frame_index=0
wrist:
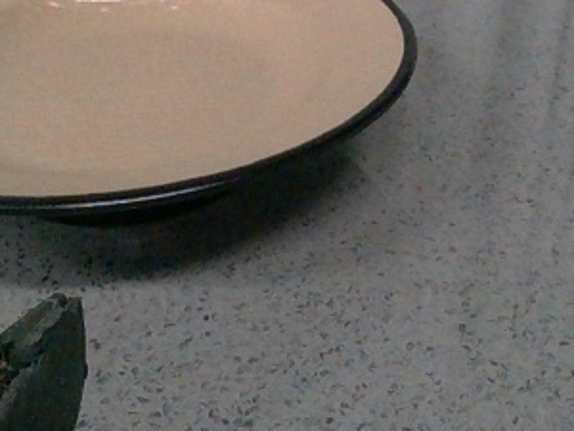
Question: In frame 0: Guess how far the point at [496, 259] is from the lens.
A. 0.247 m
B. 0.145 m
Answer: A. 0.247 m

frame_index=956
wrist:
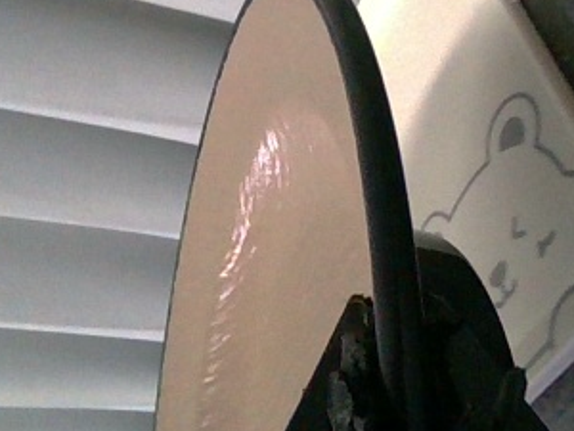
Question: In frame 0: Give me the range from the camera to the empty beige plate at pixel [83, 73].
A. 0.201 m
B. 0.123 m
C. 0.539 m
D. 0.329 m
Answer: D. 0.329 m

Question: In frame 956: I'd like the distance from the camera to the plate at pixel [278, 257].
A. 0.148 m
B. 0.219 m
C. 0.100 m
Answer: B. 0.219 m

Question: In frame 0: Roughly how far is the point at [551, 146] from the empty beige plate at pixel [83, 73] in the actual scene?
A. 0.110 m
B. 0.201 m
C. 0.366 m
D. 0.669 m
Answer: B. 0.201 m

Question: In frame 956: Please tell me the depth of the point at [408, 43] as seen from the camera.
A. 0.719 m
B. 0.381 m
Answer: B. 0.381 m

